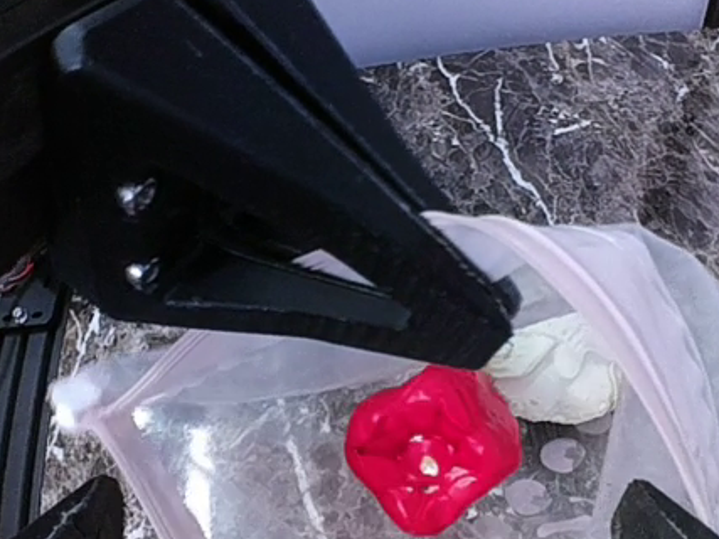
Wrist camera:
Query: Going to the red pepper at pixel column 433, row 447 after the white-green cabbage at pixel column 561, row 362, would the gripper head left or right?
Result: Left.
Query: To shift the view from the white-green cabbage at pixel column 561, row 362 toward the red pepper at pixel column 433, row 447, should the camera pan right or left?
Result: Left.
